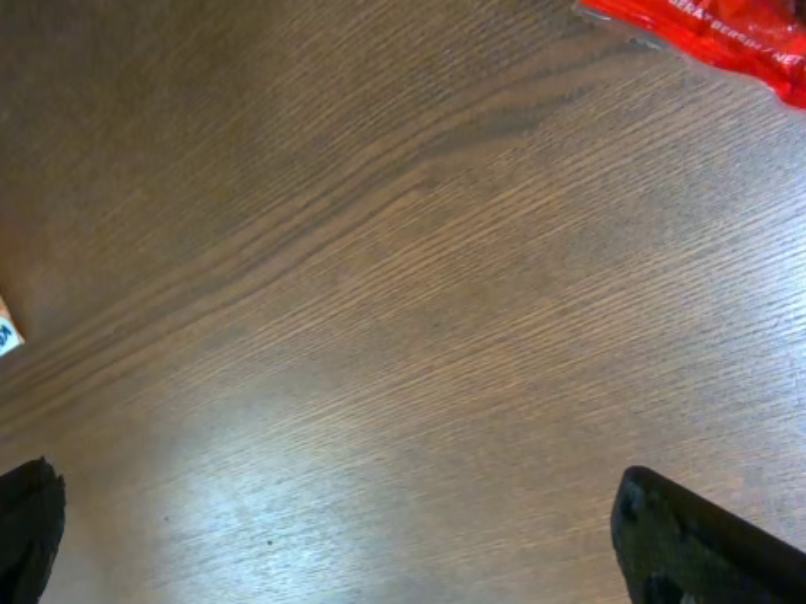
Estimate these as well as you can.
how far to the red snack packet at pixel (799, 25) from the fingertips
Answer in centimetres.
15
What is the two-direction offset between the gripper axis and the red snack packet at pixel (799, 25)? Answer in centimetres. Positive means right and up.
11, 7
